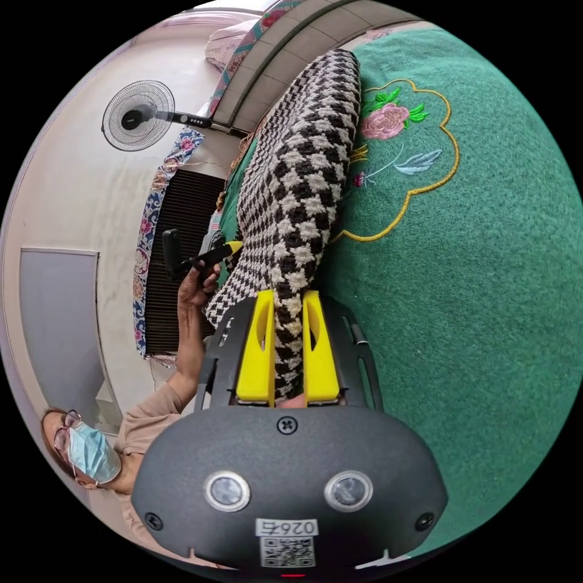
**What's nearer the camera in this picture, the point at (367, 240) or the point at (331, 283)?**
The point at (367, 240).

**Please estimate how far the point at (331, 283) lies from the point at (222, 149). I need it in centimetres.**
179.0 centimeters.

**Tell me the distance between the camera and the point at (222, 149). I need it in centimetres.**
116.7 centimeters.

**distance camera the point at (356, 167)
I need it in centimetres.**
18.8 centimeters.

**What's the depth of the point at (415, 184) in this frame (centimetres)?**
12.7 centimeters.

**Distance of the point at (393, 160) from the lens (centimetres)?**
14.3 centimeters.

**please estimate depth for the point at (379, 239)
I need it in centimetres.**
16.3 centimeters.

